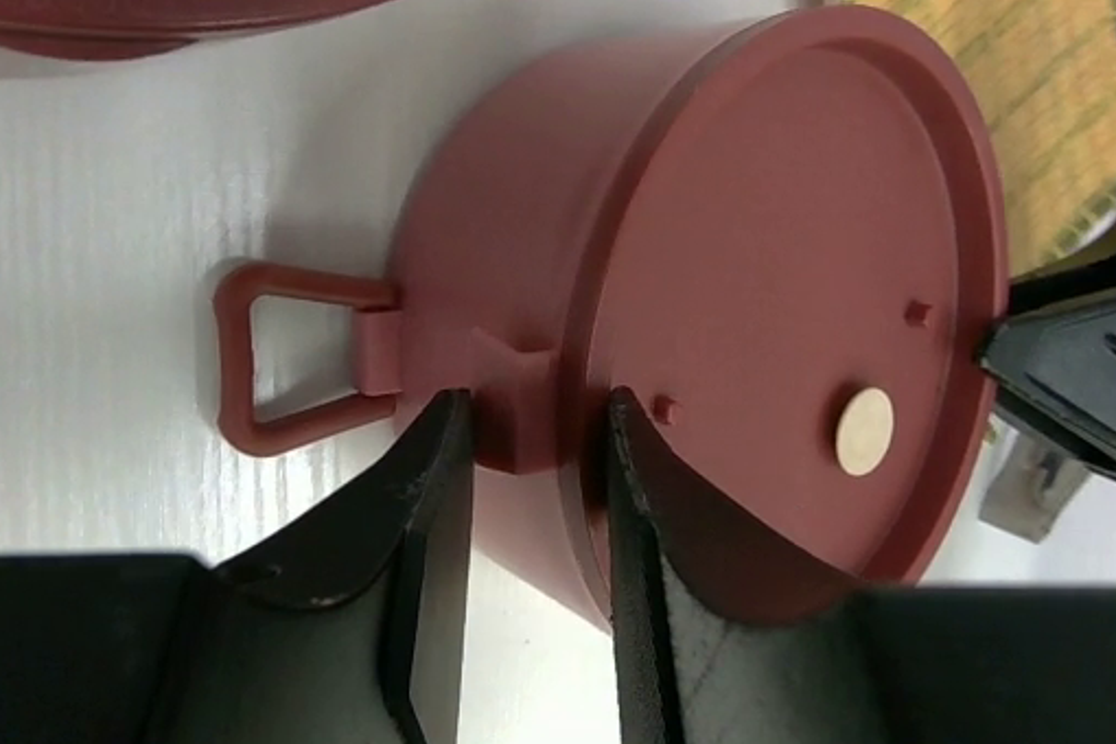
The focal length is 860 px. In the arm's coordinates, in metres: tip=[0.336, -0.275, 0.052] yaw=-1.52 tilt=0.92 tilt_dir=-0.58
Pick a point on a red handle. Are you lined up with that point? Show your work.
Red handle: pixel (248, 283)
Spot straight below the gripper: (531, 411)
Error right in the picture ~ -0.034 m
Error up in the picture ~ 0.021 m
Picture right, in the arm's axes = (cos(yaw), sin(yaw)) = (cos(-1.52), sin(-1.52)) = (0.051, -0.999)
Picture up, in the arm's axes = (-sin(yaw), cos(yaw)) = (0.999, 0.051)
Move = error right * picture right + error up * picture up = -0.034 * (0.051, -0.999) + 0.021 * (0.999, 0.051) = (0.019, 0.035) m
Target = tip + move = (0.336, -0.275) + (0.019, 0.035) = (0.355, -0.240) m
Length of the move = sqrt(0.019**2 + 0.035**2) = 0.040 m
Lined up (within 0.02 m)? 0.040 >= 0.02, so no
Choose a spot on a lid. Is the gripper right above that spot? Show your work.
Lid: pixel (799, 298)
Spot straight below the gripper: (531, 411)
Error right in the picture ~ 0.062 m
Error up in the picture ~ 0.014 m
Picture right, in the arm's axes = (cos(yaw), sin(yaw)) = (cos(-1.52), sin(-1.52)) = (0.051, -0.999)
Picture up, in the arm's axes = (-sin(yaw), cos(yaw)) = (0.999, 0.051)
Move = error right * picture right + error up * picture up = 0.062 * (0.051, -0.999) + 0.014 * (0.999, 0.051) = (0.017, -0.061) m
Target = tip + move = (0.336, -0.275) + (0.017, -0.061) = (0.353, -0.336) m
Length of the move = sqrt(0.017**2 + (-0.061)**2) = 0.063 m
Lined up (within 0.02 m)? 0.063 >= 0.02, so no
